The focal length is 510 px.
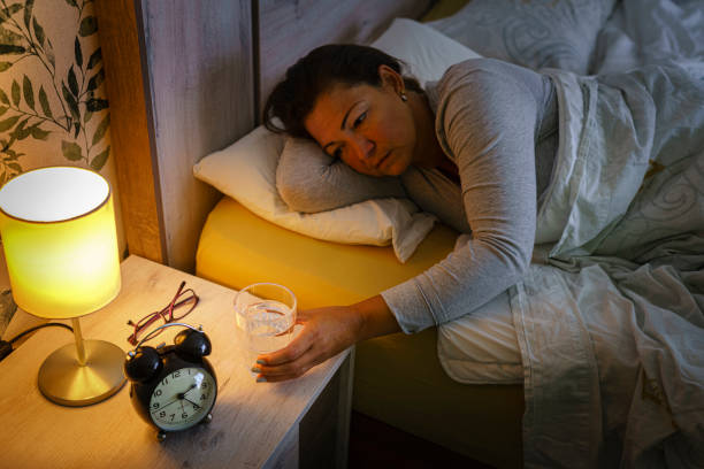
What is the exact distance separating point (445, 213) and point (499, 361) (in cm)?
40

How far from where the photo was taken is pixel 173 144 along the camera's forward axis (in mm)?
1063

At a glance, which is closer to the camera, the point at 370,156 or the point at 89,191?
the point at 89,191

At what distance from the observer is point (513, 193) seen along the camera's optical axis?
960mm

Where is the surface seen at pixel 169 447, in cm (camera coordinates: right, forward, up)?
(-27, 77, -32)

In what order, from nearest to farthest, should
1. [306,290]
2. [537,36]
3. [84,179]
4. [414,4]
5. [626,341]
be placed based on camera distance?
[84,179]
[626,341]
[306,290]
[537,36]
[414,4]

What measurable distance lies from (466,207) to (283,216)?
420 millimetres

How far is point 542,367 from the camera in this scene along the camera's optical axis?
96cm

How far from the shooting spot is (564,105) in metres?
1.16

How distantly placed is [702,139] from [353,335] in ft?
2.94

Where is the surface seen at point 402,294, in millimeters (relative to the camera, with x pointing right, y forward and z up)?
(95, 977, -115)

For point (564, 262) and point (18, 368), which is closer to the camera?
point (18, 368)

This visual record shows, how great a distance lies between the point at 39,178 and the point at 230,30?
56 cm

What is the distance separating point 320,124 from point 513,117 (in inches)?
16.1

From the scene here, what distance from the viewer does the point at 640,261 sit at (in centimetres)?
120

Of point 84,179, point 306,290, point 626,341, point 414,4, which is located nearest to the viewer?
point 84,179

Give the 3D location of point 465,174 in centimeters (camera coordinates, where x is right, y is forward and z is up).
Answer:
(22, 101, 12)

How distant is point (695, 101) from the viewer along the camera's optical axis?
3.84 feet

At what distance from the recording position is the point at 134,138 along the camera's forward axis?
3.26 feet

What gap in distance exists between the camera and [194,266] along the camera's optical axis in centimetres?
128

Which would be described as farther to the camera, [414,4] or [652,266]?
[414,4]

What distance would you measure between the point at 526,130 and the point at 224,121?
680mm

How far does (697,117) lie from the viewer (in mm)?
1148
